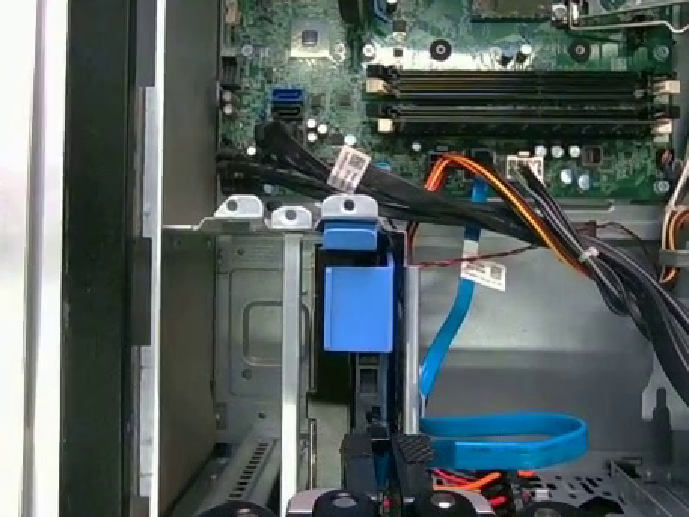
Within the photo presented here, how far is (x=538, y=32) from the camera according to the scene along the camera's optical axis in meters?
0.32

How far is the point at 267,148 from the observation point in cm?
28.4

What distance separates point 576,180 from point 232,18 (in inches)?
8.17

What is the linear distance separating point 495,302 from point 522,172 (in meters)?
0.09

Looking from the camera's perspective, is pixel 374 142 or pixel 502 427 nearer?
pixel 502 427

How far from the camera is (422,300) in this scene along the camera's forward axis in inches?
13.58

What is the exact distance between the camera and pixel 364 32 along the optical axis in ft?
1.06

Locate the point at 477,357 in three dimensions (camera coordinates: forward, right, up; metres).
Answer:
(0.345, 0.076, -0.057)

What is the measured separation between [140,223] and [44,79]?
0.23m

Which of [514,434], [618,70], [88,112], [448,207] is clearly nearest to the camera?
[88,112]

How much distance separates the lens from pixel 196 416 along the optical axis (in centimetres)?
29.4

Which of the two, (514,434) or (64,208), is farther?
(514,434)

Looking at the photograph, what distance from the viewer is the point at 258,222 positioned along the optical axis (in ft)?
0.62

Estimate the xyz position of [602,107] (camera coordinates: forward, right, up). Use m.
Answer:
(0.311, 0.136, 0.080)

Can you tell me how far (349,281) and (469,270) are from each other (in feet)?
0.36

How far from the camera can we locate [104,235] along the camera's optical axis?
0.563 ft

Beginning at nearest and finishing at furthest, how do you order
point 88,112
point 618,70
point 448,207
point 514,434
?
point 88,112
point 514,434
point 448,207
point 618,70

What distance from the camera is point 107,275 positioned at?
17.2cm

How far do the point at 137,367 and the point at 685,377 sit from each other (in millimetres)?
192

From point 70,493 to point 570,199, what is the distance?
26.9 centimetres

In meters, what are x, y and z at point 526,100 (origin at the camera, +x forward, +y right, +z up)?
(0.313, 0.097, 0.084)

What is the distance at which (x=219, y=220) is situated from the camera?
188 millimetres

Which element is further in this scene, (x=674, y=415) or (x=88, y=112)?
(x=674, y=415)
